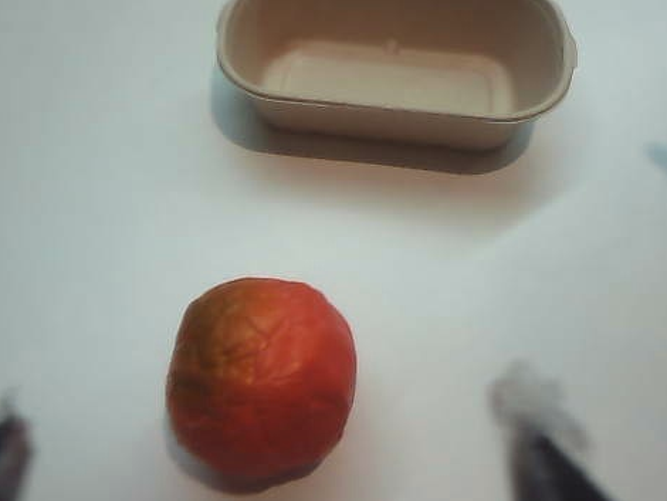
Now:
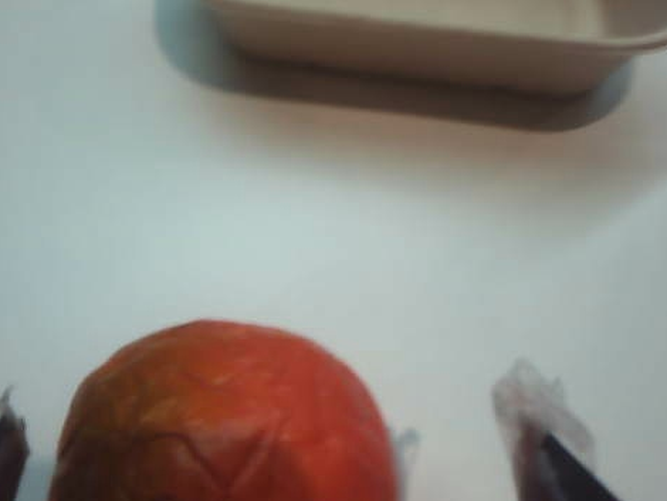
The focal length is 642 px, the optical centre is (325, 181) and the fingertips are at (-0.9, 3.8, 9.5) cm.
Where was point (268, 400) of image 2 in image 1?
[289, 305]
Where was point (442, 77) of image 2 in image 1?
[401, 139]
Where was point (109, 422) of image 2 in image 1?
[208, 315]
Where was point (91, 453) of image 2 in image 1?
[200, 329]
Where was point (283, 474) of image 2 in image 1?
[295, 335]
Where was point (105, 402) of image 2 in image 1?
[205, 308]
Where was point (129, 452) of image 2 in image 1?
[220, 325]
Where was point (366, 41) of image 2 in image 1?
[351, 117]
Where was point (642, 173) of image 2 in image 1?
[529, 203]
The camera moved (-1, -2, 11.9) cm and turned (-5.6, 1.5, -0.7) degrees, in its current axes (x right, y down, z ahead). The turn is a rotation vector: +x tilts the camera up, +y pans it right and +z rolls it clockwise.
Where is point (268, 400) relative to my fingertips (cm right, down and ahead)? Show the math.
Match in image 1: (289, 305)
Lens distortion: small
Without the rotation = (289, 305) rotated by (5.6, -1.5, 0.7) degrees = (272, 241)
Parallax in y = 241 − 400 = -159 px
Pixels from centre = 241 − 181 = 60 px
Depth = (focal length × move down − pixels from centre × move ahead) / parallax = (642 × (-2) − 60 × 11.9) / (-159) = (-1284 − 714) / (-159) = -1998 / (-159) = 12.6 cm
Right of the camera = (x − centre x) × depth / focal length = (268 − 325) × 12.6 / 642 = -1.1 cm
Down from the camera = (y − centre y) × depth / focal length = (400 − 181) × 12.6 / 642 = 4.3 cm
Offset = (right, down, depth) − fingertips = (-1.1, 4.3, 12.6) − (-0.9, 3.8, 9.5) = (-0.2, 0.5, 3.1) cm
Between the fingers? no
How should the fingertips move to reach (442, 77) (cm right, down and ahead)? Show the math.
Match in image 1: (401, 139)
Lens distortion: small
Without the rotation = (401, 139) rotated by (5.6, -1.5, 0.7) degrees = (386, 76)
Parallax in x = 386 − 442 = -56 px
Pixels from centre = 386 − 325 = 61 px
Depth = (focal length × move right − pixels from centre × move ahead) / parallax = (642 × (-1) − 61 × 11.9) / (-56) = (-642 − 725.9) / (-56) = -1367.9 / (-56) = 24.4 cm
Right of the camera = (x − centre x) × depth / focal length = (442 − 325) × 24.4 / 642 = 4.4 cm
Down from the camera = (y − centre y) × depth / focal length = (77 − 181) × 24.4 / 642 = -4.0 cm
Offset = (right, down, depth) − fingertips = (4.4, -4.0, 24.4) − (-0.9, 3.8, 9.5) = (5.3, -7.8, 14.9) cm
Between the fingers? no
